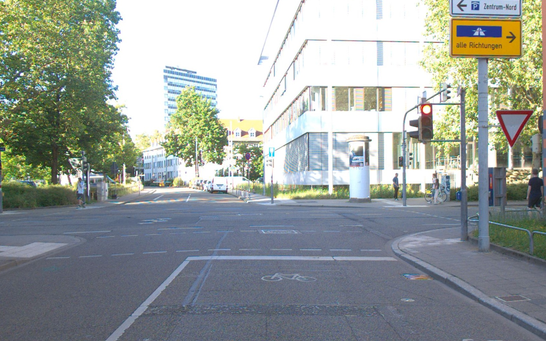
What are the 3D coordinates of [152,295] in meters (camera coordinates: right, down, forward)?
(-1.64, 1.64, 7.64)

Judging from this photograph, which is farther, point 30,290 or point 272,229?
point 272,229

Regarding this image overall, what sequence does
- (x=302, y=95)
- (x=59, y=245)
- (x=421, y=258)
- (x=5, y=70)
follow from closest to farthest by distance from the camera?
(x=421, y=258) → (x=59, y=245) → (x=5, y=70) → (x=302, y=95)

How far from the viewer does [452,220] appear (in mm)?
20131

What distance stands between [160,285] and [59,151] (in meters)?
44.1

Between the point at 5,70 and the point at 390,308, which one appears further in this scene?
the point at 5,70

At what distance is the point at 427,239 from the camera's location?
14091mm

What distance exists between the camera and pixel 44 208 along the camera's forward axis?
1371 inches

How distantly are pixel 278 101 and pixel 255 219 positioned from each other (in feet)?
169

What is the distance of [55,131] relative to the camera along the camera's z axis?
136 ft

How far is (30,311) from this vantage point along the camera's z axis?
716 centimetres

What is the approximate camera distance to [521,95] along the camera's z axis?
36.6 m

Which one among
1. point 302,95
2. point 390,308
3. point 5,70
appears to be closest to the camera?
point 390,308

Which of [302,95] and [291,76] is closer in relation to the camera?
[302,95]

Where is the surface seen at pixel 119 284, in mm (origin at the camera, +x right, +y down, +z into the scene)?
(-2381, 1690, 8676)

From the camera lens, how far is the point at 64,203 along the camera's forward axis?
3649 cm

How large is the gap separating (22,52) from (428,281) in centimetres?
3114

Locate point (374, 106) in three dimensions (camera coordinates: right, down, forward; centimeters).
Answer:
(945, -564, 5112)

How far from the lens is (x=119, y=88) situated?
44.8 metres

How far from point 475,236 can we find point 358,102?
35698mm

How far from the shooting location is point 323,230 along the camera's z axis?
16.7 m

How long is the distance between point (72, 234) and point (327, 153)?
31754 mm

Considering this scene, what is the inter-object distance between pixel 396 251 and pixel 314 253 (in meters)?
2.03
